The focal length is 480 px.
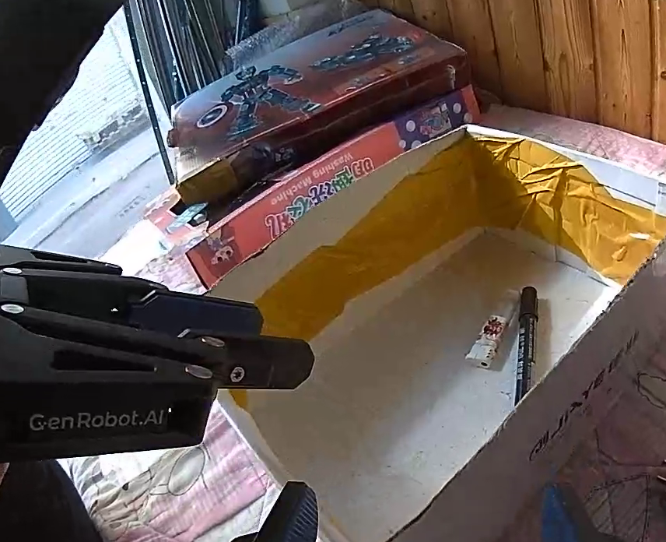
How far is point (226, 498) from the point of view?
1.080 ft

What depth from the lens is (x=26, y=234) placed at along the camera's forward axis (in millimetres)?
4039

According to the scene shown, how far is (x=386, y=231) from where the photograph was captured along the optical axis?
1.342 feet

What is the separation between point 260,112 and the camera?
2.307ft

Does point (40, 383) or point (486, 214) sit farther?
point (486, 214)

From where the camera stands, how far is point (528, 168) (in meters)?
0.37

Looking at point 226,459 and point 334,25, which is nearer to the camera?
point 226,459

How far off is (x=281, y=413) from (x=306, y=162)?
36.9 cm

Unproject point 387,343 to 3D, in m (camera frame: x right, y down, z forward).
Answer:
(0.046, 0.060, 0.396)

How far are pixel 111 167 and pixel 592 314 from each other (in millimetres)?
4957

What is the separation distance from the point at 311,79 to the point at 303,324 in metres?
0.49

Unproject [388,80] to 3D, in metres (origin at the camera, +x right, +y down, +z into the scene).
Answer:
(0.066, -0.268, 0.632)

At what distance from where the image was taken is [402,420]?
0.33 m

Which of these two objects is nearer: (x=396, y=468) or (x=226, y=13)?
(x=396, y=468)

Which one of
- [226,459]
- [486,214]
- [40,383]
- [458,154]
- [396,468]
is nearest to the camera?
[40,383]

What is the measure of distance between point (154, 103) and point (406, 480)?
1.03m

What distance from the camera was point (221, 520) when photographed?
31.4cm

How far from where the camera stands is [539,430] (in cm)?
19.4

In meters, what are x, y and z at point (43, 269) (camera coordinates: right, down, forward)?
(-0.113, -0.007, 0.162)

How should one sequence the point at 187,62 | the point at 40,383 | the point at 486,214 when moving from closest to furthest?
the point at 40,383 → the point at 486,214 → the point at 187,62

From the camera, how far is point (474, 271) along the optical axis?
0.43 metres

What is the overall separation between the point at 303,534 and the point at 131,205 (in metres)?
4.53

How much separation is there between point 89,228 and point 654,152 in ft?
14.61
